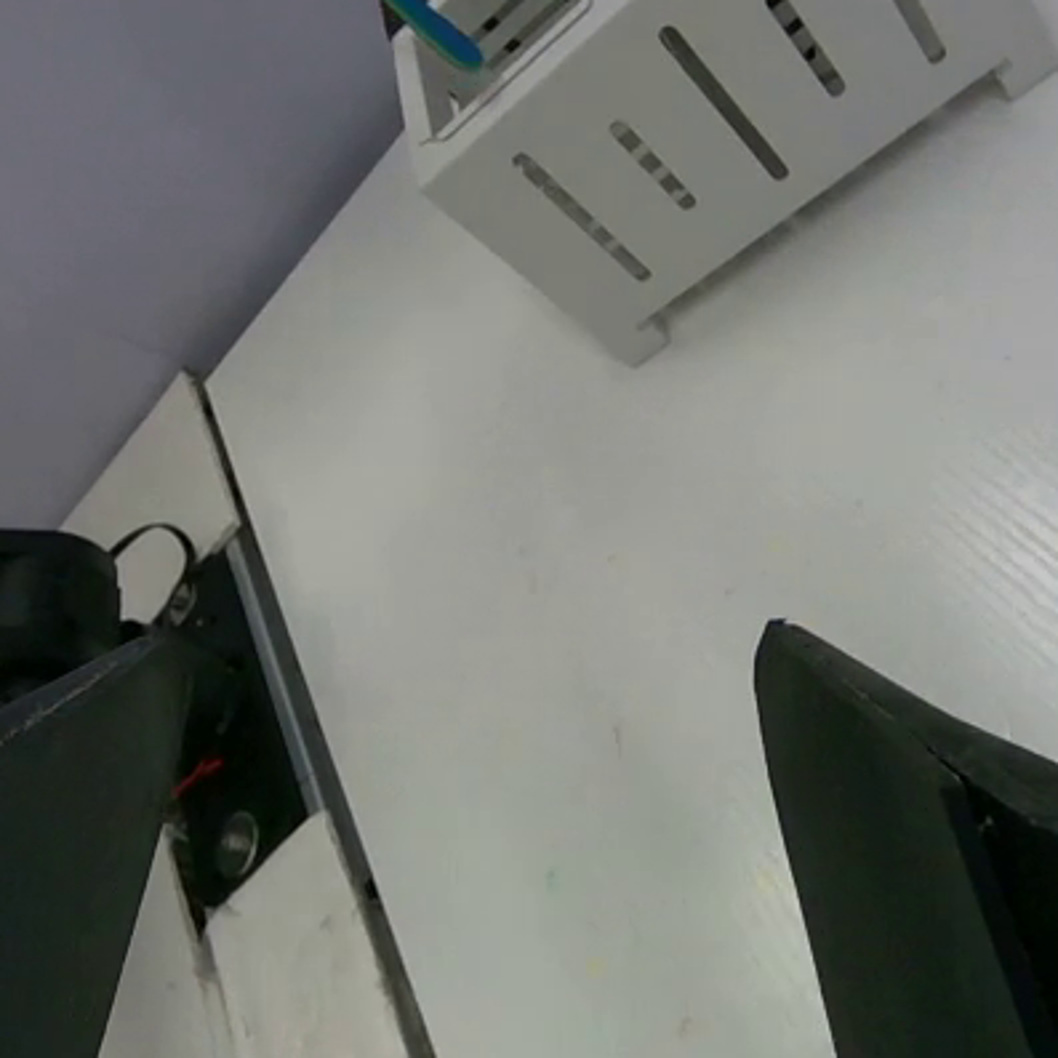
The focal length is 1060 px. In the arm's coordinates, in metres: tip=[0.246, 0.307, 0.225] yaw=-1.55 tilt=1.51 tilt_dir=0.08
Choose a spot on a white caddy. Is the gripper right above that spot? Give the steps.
White caddy: at (715, 83)
Spot straight below the gripper: (975, 922)
Error right in the image ≈ 0.015 m (measured in the arm's xy plane; from this camera angle, the point appears left of the landing spot)
Error up in the image ≈ 0.243 m
Image right, in the arm's axes = (cos(yaw), sin(yaw)) = (cos(-1.55), sin(-1.55)) = (0.021, -1.000)
Image up, in the arm's axes = (-sin(yaw), cos(yaw)) = (1.000, 0.021)
Move = error right × image right + error up × image up = 0.015 × (0.021, -1.000) + 0.243 × (1.000, 0.021) = (0.243, -0.010) m
Target = tip + move = (0.246, 0.307) + (0.243, -0.010) = (0.489, 0.297) m
Length of the move = √(0.243² + (-0.010)²) = 0.243 m
Lined up (within 0.02 m)? 0.243 ≥ 0.02, so no
